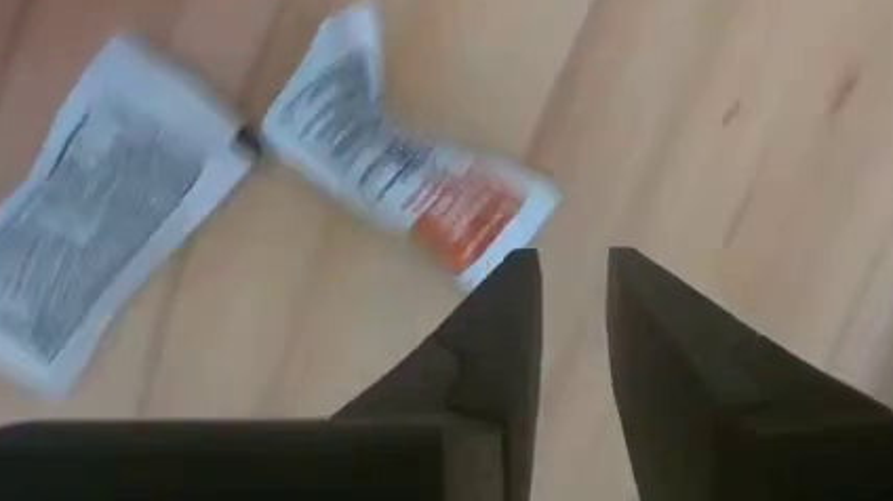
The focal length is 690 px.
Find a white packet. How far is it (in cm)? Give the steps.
Location: (17, 299)
Endpoints: (24, 183), (144, 281)
Span in the image = sqrt((144 - 24)^2 + (281 - 183)^2) = 155 px
True span: about 2.6 cm
Depth = focal length * true span / span in the image = 690 * 2.6 / 155 = 11.6 cm
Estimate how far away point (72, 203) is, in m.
0.120
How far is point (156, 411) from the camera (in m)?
0.132
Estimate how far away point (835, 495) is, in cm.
4.6
